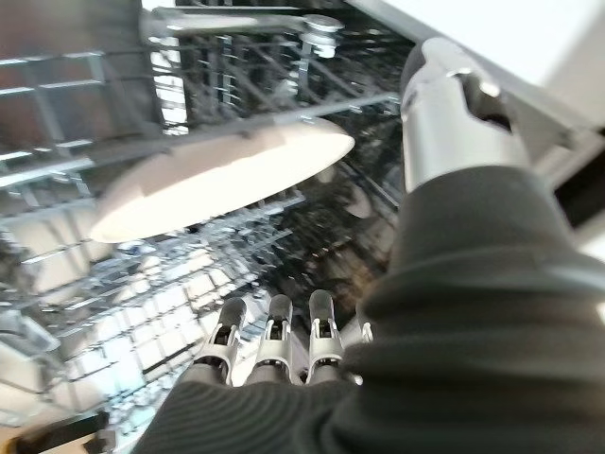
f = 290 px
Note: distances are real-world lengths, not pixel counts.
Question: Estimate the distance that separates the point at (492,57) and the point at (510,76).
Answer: It's about 1.2 cm.

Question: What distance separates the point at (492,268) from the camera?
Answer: About 4.5 cm from the camera.

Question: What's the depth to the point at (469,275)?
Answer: The camera is 4.6 cm from the point at (469,275).

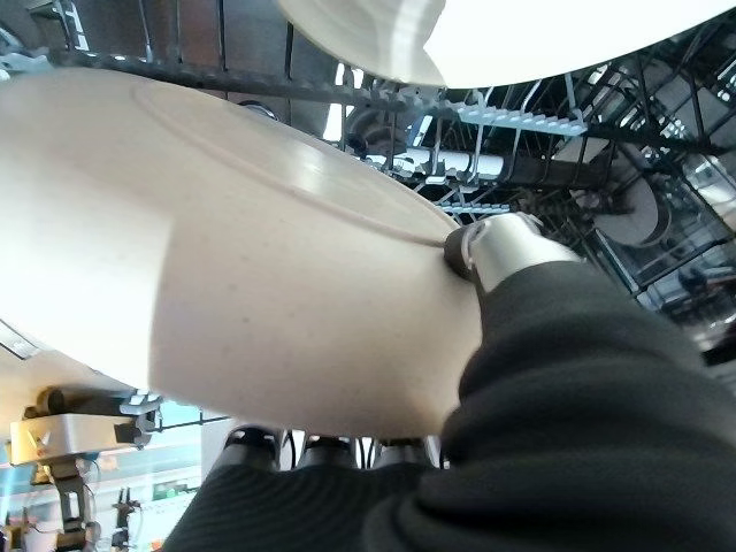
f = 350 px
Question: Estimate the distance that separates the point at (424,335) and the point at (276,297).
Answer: It's about 3.9 cm.

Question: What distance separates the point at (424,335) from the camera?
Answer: About 9.1 cm from the camera.

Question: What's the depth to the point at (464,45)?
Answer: The camera is 17.7 cm from the point at (464,45).

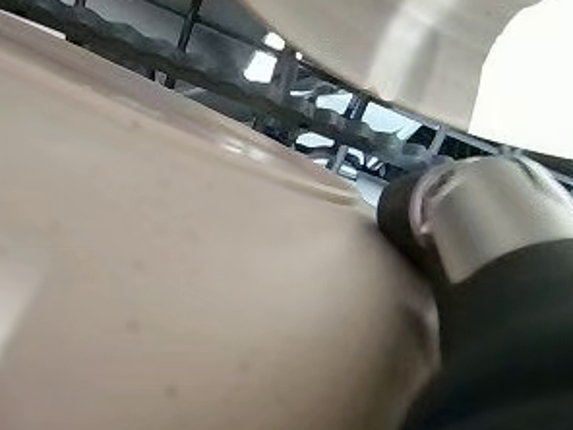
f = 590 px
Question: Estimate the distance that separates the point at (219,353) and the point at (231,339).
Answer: It's about 0.3 cm.

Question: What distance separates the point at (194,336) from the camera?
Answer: About 8.1 cm from the camera.

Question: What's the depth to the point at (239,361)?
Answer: The camera is 8.3 cm from the point at (239,361).

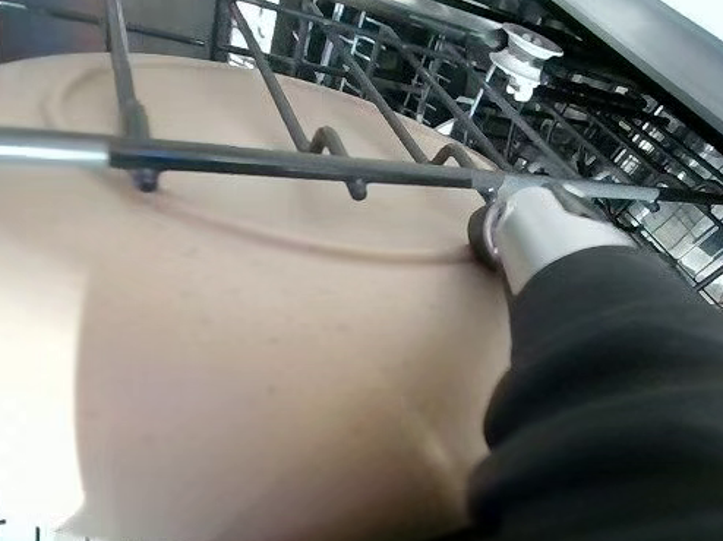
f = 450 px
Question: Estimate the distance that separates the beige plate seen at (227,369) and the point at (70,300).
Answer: It's about 3.0 cm.

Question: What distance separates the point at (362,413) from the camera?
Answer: About 8.3 cm from the camera.

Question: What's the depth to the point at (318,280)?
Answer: The camera is 9.4 cm from the point at (318,280).

